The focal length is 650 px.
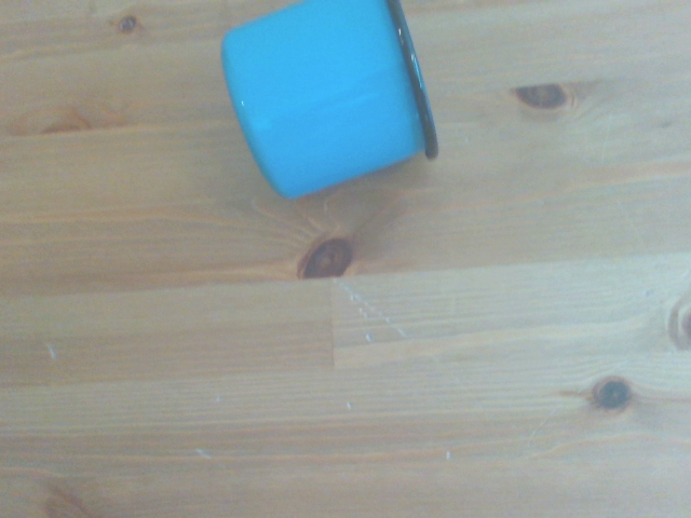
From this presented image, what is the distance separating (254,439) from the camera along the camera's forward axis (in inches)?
12.90

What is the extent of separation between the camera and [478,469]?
31.3cm

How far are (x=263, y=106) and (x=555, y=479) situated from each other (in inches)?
8.53

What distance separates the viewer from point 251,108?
10.90 inches

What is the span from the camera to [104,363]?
0.344 m

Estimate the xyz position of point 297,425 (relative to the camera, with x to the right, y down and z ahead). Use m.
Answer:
(-0.025, 0.084, 0.327)

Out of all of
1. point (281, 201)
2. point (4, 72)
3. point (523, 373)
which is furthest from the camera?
point (4, 72)

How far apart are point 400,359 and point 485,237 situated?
7.6 centimetres

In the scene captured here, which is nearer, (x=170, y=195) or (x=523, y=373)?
(x=523, y=373)

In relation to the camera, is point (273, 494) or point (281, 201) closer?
point (273, 494)

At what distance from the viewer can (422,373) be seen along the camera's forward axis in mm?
325

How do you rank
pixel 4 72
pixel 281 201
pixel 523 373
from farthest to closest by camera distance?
pixel 4 72
pixel 281 201
pixel 523 373

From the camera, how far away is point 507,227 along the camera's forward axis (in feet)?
1.095

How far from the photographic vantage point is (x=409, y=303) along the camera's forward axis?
33.2 centimetres

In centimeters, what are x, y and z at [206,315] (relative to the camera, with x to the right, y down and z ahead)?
(-7.4, 3.0, 34.3)

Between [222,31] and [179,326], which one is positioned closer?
[179,326]

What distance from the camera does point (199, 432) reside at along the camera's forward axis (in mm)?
331

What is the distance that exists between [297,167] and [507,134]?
0.394ft

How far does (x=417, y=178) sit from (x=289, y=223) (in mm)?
72

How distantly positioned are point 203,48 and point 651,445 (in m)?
0.311

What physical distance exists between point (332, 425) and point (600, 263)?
0.155 m

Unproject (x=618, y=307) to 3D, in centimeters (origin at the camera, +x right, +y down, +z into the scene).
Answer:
(13.2, 2.4, 32.0)

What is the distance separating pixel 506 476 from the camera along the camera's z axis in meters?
0.311
